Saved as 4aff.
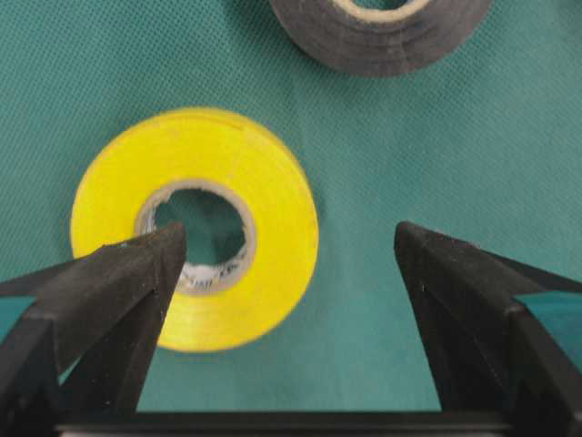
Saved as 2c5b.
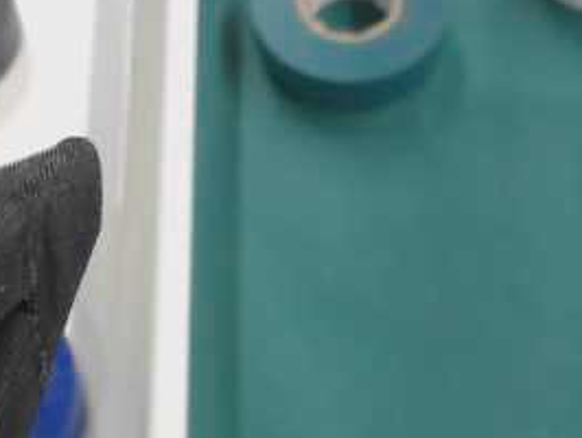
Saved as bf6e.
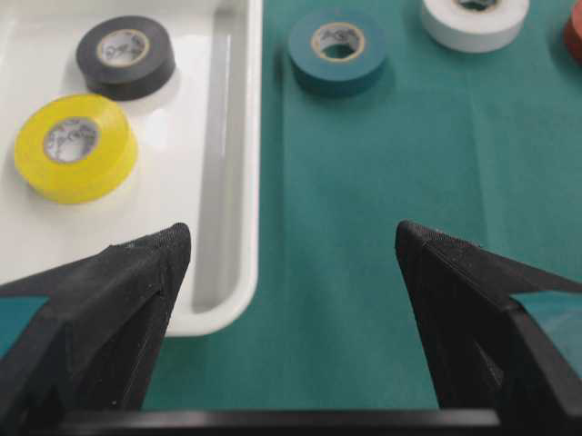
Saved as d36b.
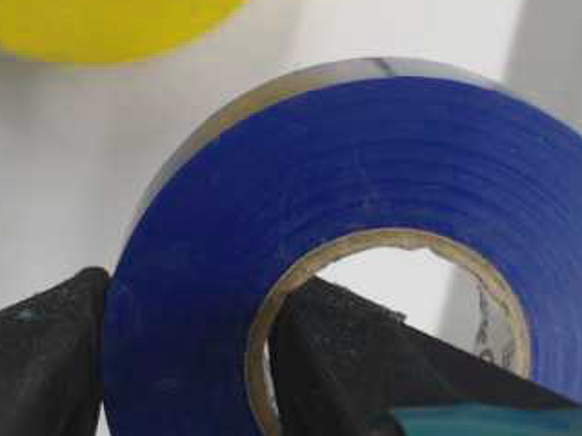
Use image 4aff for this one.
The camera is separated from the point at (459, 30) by 16 centimetres.
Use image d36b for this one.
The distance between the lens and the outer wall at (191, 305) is 13 centimetres.
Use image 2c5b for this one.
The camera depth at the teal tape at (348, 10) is 50 centimetres.
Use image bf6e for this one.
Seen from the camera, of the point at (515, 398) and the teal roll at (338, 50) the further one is the teal roll at (338, 50).
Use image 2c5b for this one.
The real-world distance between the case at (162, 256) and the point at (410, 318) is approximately 9 centimetres.
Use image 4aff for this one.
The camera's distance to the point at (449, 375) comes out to 13 centimetres.
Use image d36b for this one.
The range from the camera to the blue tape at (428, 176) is 13 centimetres.
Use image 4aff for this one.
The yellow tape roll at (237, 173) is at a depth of 17 centimetres.
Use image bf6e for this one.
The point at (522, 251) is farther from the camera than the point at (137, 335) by 21 centimetres.
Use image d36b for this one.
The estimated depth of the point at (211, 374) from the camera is 13 centimetres.
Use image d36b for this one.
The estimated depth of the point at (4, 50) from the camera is 22 centimetres.
